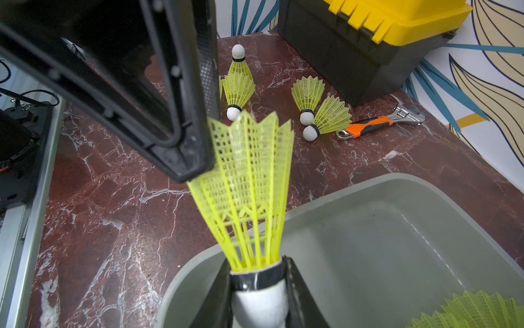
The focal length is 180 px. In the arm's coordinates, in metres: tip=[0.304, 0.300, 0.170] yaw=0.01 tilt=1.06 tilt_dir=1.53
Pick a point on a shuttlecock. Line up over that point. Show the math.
Shuttlecock: pixel (249, 182)
Going straight down, the gripper lands at: (258, 267)
Offset right in the image ~ -0.008 m
Offset up in the image ~ 0.023 m
Image right, in the arm's axes = (cos(yaw), sin(yaw)) = (cos(0.01), sin(0.01)) = (1.000, 0.010)
Image up, in the arm's axes = (-sin(yaw), cos(yaw)) = (-0.010, 1.000)
Move = offset right * image right + offset up * image up = -0.008 * (1.000, 0.010) + 0.023 * (-0.010, 1.000) = (-0.008, 0.023) m
Target = tip + move = (0.304, 0.300) + (-0.008, 0.023) = (0.296, 0.323) m
Length of the move = sqrt((-0.008)**2 + 0.023**2) = 0.024 m
Lined up before moving (within 0.02 m)? 0.024 >= 0.02, so no
